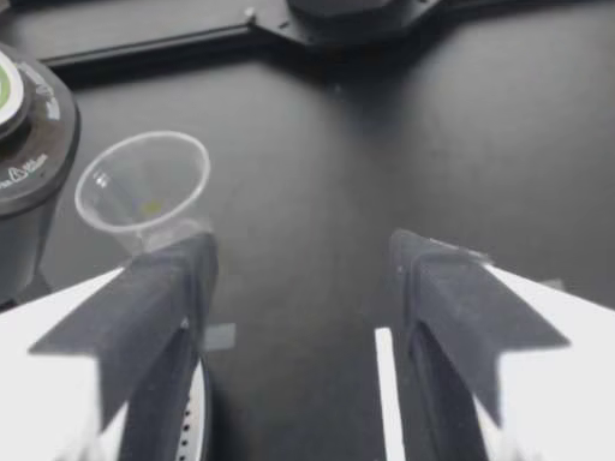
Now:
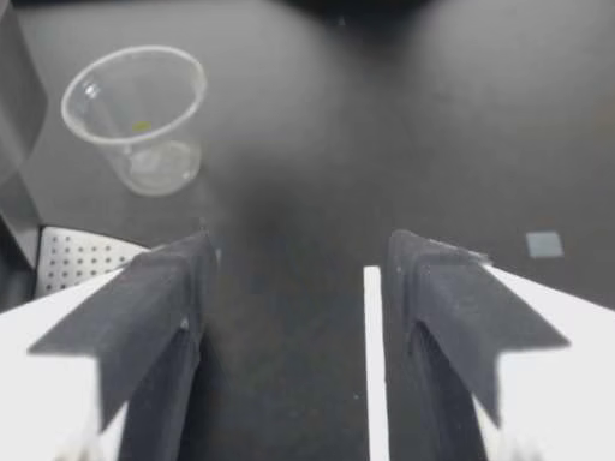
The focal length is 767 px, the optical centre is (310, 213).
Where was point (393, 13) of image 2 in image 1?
[387, 76]
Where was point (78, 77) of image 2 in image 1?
[89, 168]
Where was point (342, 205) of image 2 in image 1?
[351, 270]
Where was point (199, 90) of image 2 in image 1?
[204, 169]
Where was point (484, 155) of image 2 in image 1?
[485, 208]
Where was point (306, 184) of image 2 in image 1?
[314, 252]
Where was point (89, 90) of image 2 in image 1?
[99, 180]
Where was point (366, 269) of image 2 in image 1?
[378, 331]
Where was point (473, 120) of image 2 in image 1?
[472, 175]
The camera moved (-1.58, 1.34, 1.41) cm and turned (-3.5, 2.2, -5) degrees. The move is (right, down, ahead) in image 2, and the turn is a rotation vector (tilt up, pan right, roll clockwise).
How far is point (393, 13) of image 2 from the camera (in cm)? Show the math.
In image 1: (387, 76)
Lens distortion: small
With the camera's turn undone = (387, 76) rotated by (3.5, -2.2, 5) degrees = (372, 34)
Disparity in x = 372 - 393 = -21 px
Pixels from centre = 372 - 310 = 62 px
Depth = (focal length · move right - pixels from centre · move ahead) / disparity = (767 · (-1.58) - 62 · 1.41) / (-21) = (-1211.86 - 87.42) / (-21) = -1299.28 / (-21) = 61.9 cm
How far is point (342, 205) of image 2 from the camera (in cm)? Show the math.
In image 1: (351, 270)
Lens distortion: small
With the camera's turn undone = (351, 270) rotated by (3.5, -2.2, 5) degrees = (318, 225)
Disparity in x = 318 - 342 = -24 px
Pixels from centre = 318 - 310 = 8 px
Depth = (focal length · move right - pixels from centre · move ahead) / disparity = (767 · (-1.58) - 8 · 1.41) / (-24) = (-1211.86 - 11.28) / (-24) = -1223.14 / (-24) = 51.0 cm
